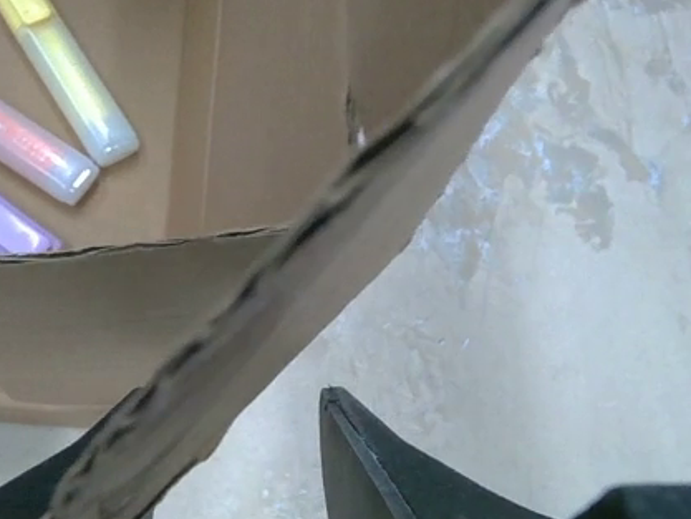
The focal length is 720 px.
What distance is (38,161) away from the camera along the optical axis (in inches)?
11.80

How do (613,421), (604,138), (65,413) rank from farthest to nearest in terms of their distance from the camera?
1. (604,138)
2. (613,421)
3. (65,413)

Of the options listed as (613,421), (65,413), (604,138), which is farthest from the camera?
(604,138)

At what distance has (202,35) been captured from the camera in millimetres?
335

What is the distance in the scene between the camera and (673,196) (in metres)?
0.425

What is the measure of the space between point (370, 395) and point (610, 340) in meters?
0.133

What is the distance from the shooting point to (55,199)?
1.016 feet

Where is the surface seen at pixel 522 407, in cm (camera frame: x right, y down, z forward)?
(8.2, 7.0, 35.6)

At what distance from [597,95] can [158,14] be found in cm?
25.1

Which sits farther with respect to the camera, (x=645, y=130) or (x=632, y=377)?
(x=645, y=130)

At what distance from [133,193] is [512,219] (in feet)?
0.636

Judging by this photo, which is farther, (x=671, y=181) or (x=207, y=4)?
(x=671, y=181)

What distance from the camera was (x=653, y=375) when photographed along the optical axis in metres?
0.385

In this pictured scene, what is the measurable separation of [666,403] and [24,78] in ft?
1.159

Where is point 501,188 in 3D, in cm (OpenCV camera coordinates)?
(8.0, -3.7, 39.1)

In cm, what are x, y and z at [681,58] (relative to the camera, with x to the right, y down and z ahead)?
(20.1, -12.2, 46.2)

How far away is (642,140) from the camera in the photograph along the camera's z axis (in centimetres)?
43.1

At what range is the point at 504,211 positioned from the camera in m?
0.387

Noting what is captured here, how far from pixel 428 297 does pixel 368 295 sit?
0.031 metres

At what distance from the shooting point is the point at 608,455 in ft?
1.189

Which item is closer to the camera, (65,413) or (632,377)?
(65,413)

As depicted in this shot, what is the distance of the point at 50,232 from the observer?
29.8 cm

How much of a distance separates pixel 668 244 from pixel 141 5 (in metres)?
0.308
